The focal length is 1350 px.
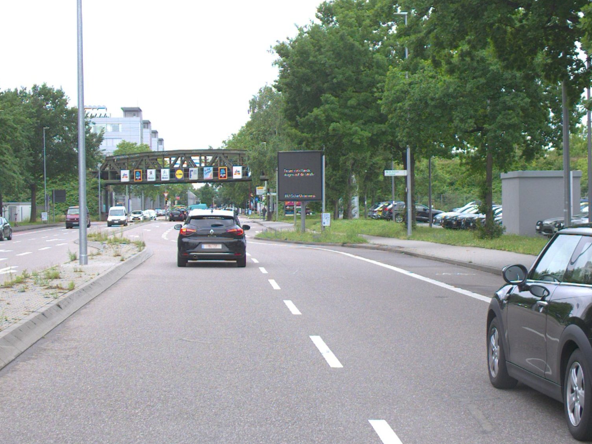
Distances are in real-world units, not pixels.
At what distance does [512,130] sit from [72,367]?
118 ft

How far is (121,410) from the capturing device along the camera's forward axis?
32.9 ft

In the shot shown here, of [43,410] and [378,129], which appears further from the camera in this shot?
[378,129]

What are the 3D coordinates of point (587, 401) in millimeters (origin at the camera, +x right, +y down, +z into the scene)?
(1831, 1120, 8547)

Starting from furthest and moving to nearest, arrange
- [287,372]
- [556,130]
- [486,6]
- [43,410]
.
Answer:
[556,130], [486,6], [287,372], [43,410]

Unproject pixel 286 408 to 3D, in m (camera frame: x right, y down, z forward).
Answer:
(-0.07, 1.40, 10.23)

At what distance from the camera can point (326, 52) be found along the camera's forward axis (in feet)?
220

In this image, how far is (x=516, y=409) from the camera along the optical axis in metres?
10.4

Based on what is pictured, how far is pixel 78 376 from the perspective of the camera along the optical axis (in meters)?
11.9

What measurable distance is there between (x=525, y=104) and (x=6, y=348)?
35584mm

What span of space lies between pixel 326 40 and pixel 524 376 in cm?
6076

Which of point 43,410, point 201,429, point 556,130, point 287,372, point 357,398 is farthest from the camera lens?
point 556,130

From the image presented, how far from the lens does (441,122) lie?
48.5 metres

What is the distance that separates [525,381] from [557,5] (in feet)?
64.1

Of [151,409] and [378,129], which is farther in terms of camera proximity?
[378,129]

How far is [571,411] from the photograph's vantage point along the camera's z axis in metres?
9.57

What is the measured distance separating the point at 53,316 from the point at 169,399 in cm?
598

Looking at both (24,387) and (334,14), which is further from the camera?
(334,14)

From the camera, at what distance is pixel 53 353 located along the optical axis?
1362 centimetres

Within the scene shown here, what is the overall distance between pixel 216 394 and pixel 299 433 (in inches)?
77.2

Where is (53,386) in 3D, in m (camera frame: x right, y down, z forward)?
(-2.01, 1.35, 11.16)

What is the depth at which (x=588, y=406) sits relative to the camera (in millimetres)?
8713

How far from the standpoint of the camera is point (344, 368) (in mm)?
12719
